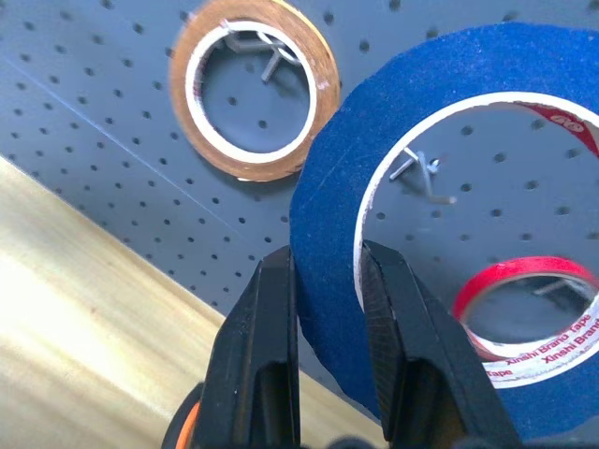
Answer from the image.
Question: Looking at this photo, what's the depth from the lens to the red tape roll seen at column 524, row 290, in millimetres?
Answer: 233mm.

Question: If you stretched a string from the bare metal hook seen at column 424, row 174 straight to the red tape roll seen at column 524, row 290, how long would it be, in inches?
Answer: 4.1in.

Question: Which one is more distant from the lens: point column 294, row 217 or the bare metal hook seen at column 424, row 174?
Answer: The bare metal hook seen at column 424, row 174.

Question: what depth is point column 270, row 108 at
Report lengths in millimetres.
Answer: 219mm.

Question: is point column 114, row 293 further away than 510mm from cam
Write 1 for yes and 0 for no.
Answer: 0

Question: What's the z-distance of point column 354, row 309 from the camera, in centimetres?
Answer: 9.1cm.

